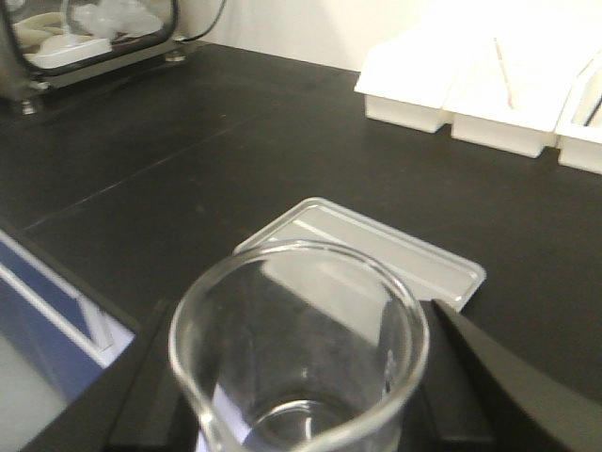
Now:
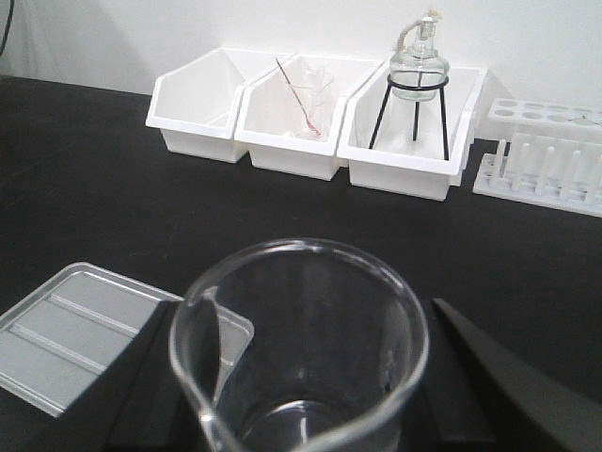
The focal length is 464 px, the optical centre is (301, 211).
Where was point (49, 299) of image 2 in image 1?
[294, 223]
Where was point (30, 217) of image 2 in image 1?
[260, 159]
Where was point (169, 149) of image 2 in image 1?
[368, 115]
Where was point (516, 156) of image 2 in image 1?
out of view
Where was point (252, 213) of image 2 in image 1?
[460, 177]
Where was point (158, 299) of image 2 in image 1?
[386, 235]
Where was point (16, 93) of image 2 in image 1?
[220, 58]
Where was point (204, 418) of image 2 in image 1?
on the gripper
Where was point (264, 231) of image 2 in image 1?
[476, 194]
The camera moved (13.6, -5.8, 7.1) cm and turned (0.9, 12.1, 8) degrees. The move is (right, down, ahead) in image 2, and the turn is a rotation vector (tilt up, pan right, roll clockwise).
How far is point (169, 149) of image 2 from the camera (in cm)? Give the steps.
Same point in image 1: (368, 115)
Lens distortion: small
Corrected for the turn = (368, 115) rotated by (-0.9, -12.1, -8) degrees = (256, 122)
Parallax in x = 256 − 169 = 87 px
Pixels from centre = 256 − 301 = -45 px
Depth = (focal length × move right − pixels from centre × move ahead) / parallax = (464 × 13.6 − (-45) × 7.1) / 87 = (6310.4 − (-319.5)) / 87 = 6629.9 / 87 = 76.2 cm
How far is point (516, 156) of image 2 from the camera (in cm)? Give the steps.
Same point in image 1: out of view, so can't triangulate
Depth ≈ 60.9 cm
